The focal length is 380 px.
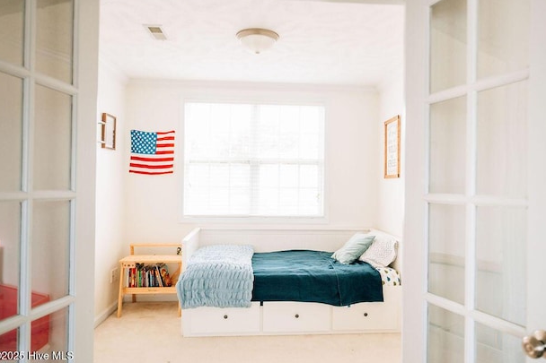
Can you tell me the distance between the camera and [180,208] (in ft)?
13.9

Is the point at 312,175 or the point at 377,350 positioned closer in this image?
the point at 377,350

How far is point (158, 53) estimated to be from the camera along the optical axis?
334 centimetres

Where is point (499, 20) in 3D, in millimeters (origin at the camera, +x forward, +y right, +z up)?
(1062, 641, 457)

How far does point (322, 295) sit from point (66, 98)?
8.42 feet

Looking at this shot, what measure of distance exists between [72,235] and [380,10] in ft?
7.34

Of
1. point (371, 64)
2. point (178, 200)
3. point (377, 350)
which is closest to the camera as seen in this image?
point (377, 350)

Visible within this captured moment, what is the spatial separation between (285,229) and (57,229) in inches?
128

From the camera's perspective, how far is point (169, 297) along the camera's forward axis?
13.8 feet

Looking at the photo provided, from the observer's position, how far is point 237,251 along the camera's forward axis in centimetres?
382

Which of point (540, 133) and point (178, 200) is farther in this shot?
point (178, 200)

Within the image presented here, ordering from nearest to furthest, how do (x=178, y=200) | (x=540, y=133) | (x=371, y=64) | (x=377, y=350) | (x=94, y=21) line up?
1. (x=540, y=133)
2. (x=94, y=21)
3. (x=377, y=350)
4. (x=371, y=64)
5. (x=178, y=200)

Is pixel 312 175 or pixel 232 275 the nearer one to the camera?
pixel 232 275

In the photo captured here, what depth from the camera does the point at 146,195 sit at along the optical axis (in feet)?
13.9

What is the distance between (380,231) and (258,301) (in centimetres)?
163

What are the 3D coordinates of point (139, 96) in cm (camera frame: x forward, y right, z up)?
(422, -148, 95)

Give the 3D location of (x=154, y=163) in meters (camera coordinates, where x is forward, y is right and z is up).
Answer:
(4.22, -1.31, 0.20)

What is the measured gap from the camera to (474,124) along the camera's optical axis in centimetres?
109

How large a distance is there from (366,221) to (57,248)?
3.69 meters

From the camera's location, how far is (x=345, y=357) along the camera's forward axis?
2.86 metres

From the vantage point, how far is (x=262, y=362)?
2.77 meters

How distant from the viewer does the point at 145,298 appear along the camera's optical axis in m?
4.16

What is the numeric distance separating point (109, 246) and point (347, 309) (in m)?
2.36
